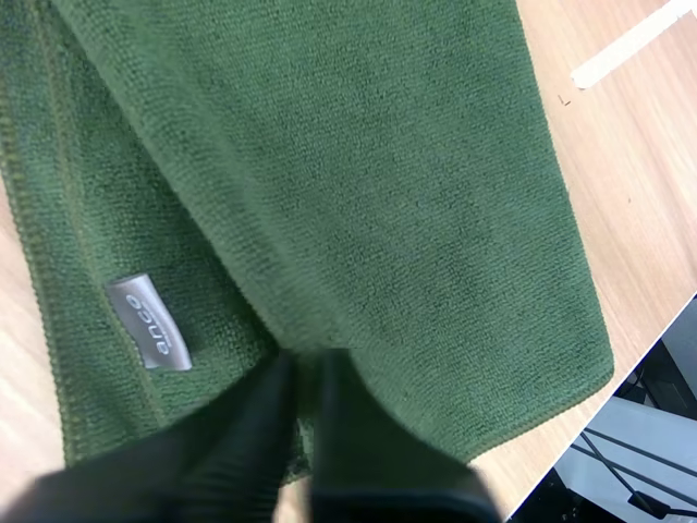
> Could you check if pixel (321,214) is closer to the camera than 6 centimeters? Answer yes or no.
no
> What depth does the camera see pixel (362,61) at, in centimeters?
roughly 15.2 centimeters
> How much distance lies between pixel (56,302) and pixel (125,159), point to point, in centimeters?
roughly 4.7 centimeters
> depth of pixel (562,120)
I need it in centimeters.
roughly 21.8 centimeters
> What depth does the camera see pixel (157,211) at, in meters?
roughly 0.130 meters
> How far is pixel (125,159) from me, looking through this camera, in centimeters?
roughly 12.7 centimeters
